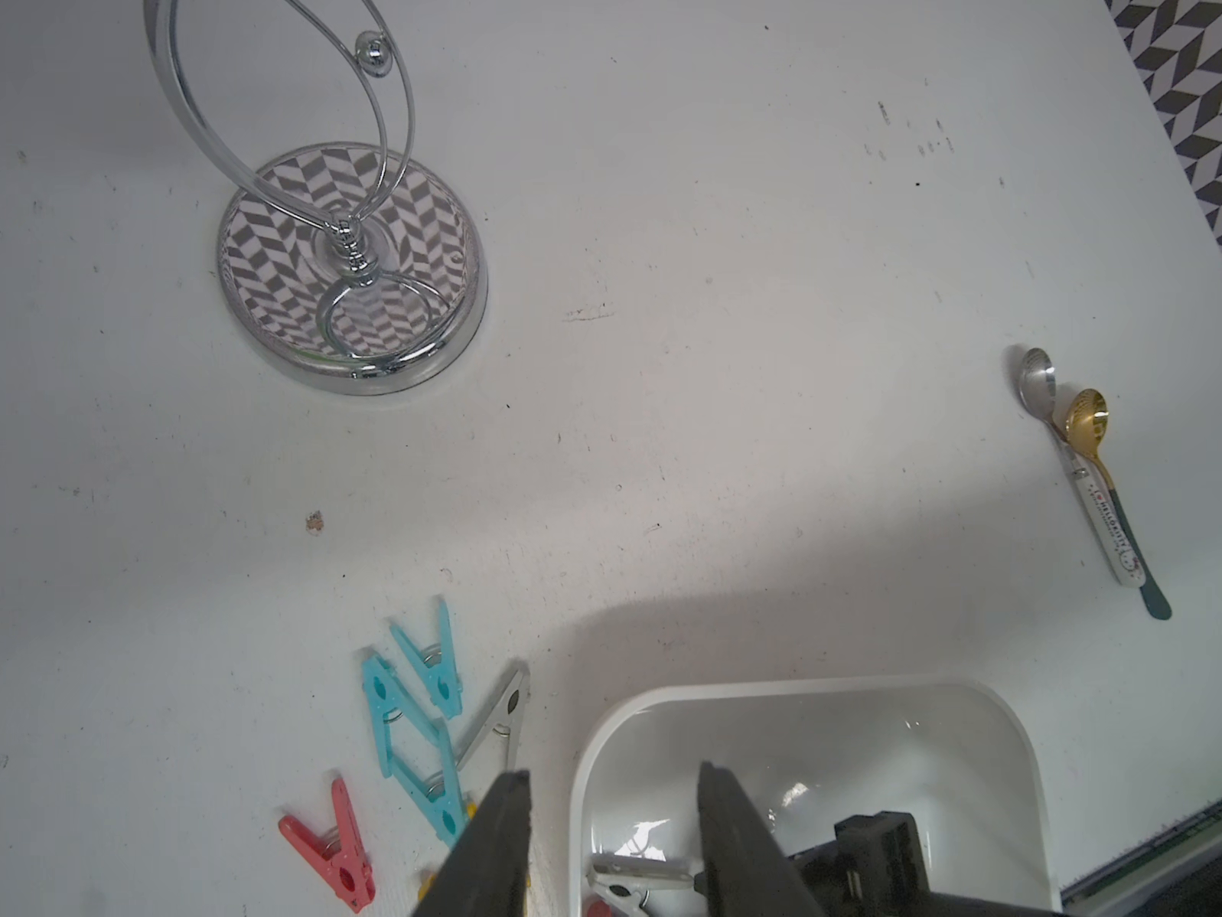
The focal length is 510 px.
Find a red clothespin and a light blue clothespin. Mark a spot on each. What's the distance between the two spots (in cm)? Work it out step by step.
Red clothespin: at (338, 861), depth ≈ 25.3 cm
Light blue clothespin: at (440, 800), depth ≈ 26.7 cm
Gap across the image ≈ 5.1 cm
Depth gap = 26.7 − 25.3 = 1.4 cm
Distance = √(gap across the image² + depth gap²) = √(5.1² + 1.4²) = 5.3 cm
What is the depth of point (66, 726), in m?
0.253
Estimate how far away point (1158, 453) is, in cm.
42.0
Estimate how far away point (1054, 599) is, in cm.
37.2
